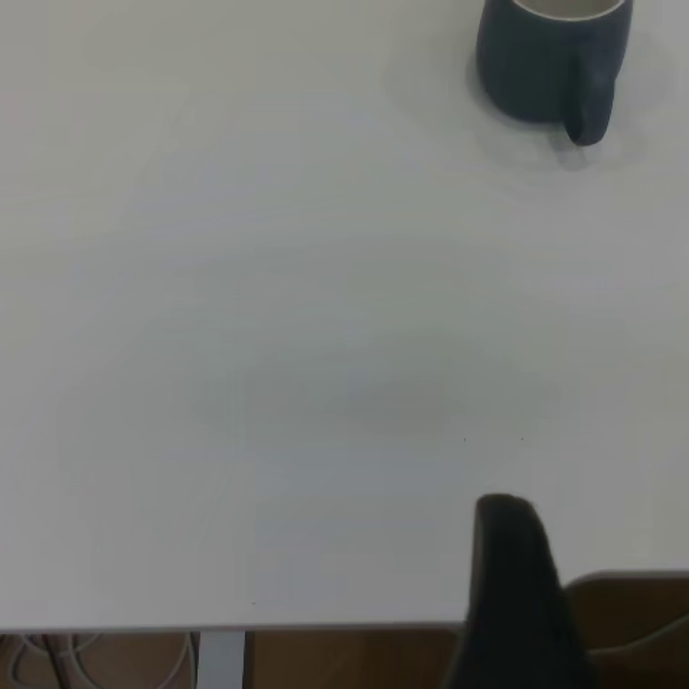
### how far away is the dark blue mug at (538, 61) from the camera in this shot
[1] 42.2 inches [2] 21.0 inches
2

